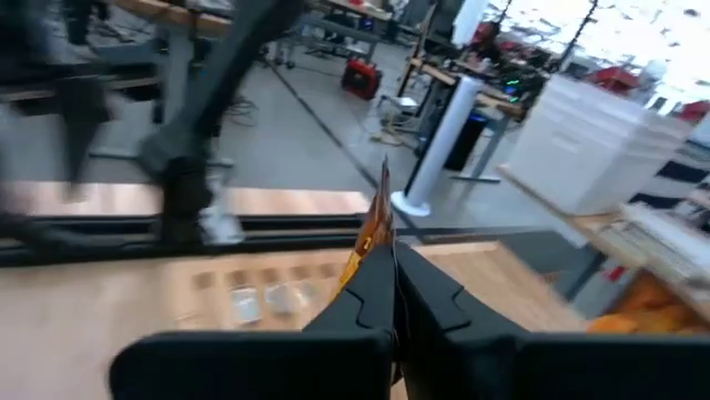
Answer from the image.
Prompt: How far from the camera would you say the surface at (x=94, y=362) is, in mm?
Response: 350 mm.

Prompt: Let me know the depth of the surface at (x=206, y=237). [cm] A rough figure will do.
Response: 52 cm.

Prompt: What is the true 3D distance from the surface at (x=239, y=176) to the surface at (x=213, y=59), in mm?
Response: 1785 mm.

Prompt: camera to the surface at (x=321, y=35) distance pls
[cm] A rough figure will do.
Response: 522 cm.

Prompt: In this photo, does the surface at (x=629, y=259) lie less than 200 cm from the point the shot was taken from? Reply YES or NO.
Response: YES.

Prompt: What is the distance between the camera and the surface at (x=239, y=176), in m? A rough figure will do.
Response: 2.13 m.

